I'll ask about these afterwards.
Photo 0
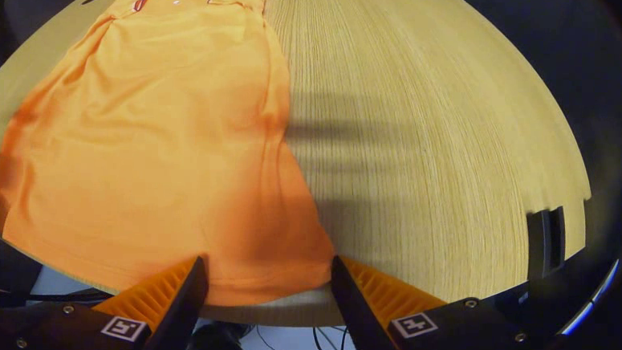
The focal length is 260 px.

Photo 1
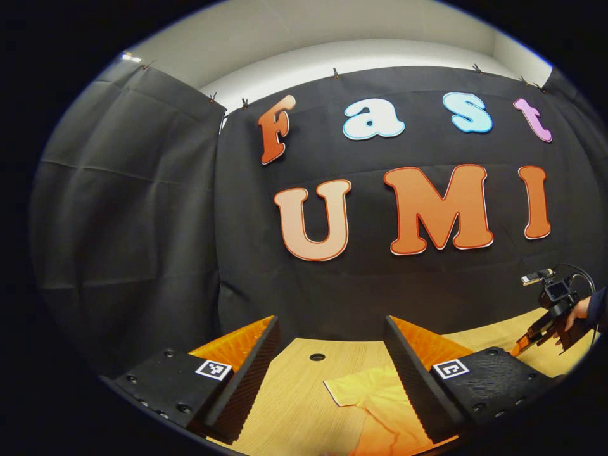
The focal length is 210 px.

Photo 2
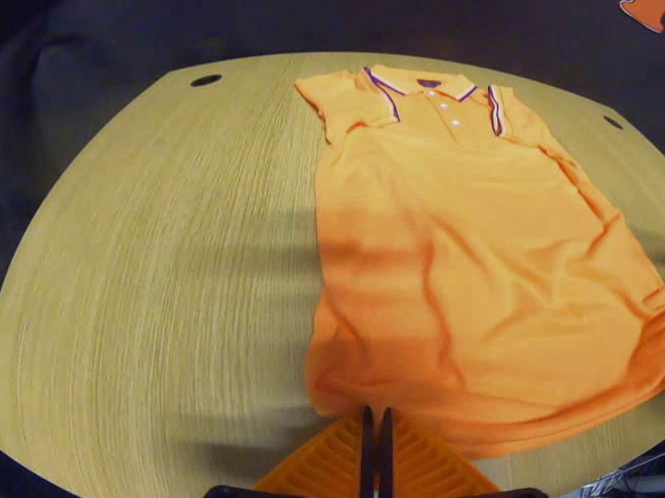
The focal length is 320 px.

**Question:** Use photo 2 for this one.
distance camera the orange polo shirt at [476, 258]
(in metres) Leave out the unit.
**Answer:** 0.209

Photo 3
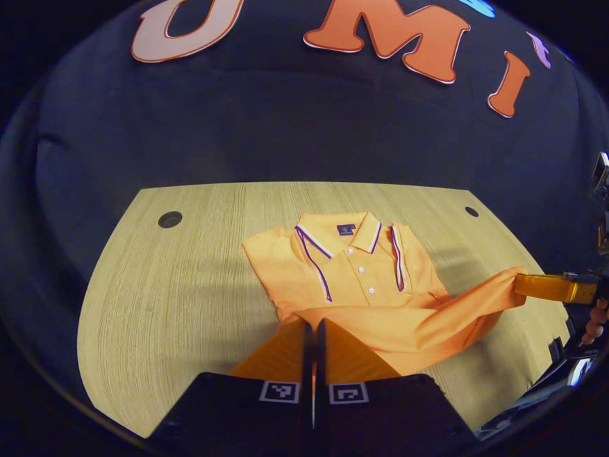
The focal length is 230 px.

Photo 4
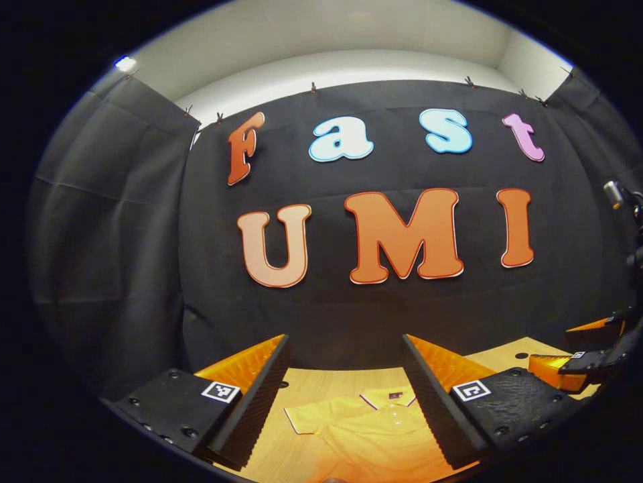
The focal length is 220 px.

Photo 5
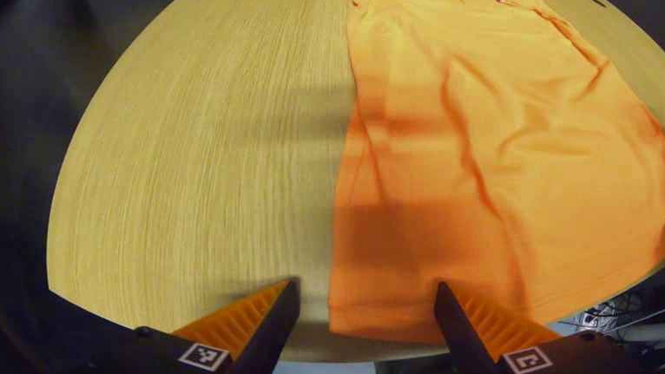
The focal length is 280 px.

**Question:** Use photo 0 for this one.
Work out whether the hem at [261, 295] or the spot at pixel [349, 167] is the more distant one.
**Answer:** spot at pixel [349, 167]

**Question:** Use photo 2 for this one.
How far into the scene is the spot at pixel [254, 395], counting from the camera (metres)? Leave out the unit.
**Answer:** 0.160

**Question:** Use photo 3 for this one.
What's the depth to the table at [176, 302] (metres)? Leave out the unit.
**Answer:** 0.286

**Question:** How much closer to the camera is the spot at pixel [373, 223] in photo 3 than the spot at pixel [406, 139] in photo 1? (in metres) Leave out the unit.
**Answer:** 0.155

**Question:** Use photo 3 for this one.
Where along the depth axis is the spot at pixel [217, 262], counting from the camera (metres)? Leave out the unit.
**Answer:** 0.361

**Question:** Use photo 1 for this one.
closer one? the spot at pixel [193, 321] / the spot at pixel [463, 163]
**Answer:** spot at pixel [463, 163]

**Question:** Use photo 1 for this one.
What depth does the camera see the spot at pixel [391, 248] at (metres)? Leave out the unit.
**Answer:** 0.639

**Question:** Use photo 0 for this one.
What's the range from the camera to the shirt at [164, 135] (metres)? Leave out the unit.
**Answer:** 0.166

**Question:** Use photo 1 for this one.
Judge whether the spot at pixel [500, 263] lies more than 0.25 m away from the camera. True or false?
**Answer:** True

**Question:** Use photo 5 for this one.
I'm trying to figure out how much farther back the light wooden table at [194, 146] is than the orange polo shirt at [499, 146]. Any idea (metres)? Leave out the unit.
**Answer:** 0.039

